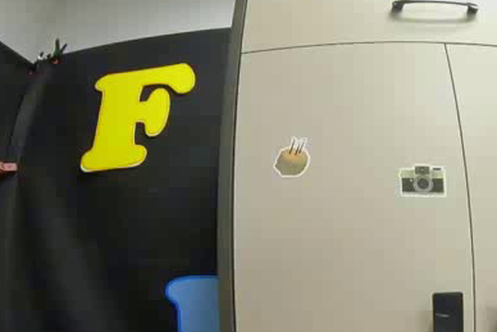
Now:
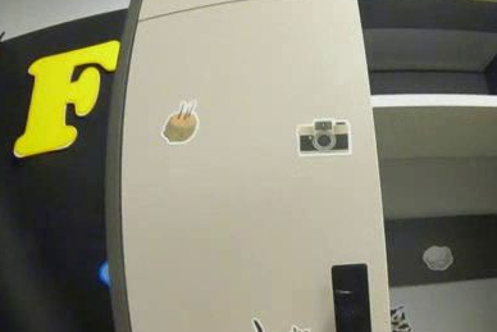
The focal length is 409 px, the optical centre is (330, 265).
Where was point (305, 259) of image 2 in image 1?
[405, 287]
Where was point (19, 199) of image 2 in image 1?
[84, 212]
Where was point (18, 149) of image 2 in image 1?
[85, 163]
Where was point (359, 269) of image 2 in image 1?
[455, 297]
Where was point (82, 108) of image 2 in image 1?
[152, 128]
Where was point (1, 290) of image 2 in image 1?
[60, 299]
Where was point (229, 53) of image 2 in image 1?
[335, 95]
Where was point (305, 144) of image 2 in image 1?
[406, 185]
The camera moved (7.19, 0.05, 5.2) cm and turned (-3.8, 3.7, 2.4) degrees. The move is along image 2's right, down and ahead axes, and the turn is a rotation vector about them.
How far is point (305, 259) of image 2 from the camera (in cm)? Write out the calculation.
Same point in image 1: (405, 287)
Lens distortion: small
Without the rotation = (405, 287) rotated by (3.8, -3.7, -2.4) degrees = (378, 257)
Parallax in x = 378 − 305 = 73 px
Pixels from centre = 378 − 330 = 48 px
Depth = (focal length × move right − pixels from centre × move ahead) ÷ parallax = (409 × 7.19 − 48 × 5.2) ÷ 73 = (2940.71 − 249.6) ÷ 73 = 2691.11 ÷ 73 = 36.9 cm
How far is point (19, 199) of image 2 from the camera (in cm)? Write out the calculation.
Same point in image 1: (84, 212)
Lens distortion: too large to triangulate
Estimated depth ≈ 70.7 cm
